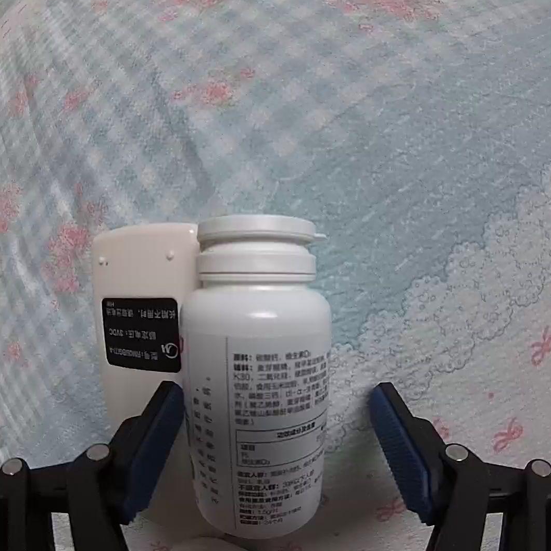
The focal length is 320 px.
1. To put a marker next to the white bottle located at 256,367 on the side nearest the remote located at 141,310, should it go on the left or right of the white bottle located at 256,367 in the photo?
left
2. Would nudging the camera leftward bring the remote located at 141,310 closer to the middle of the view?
yes
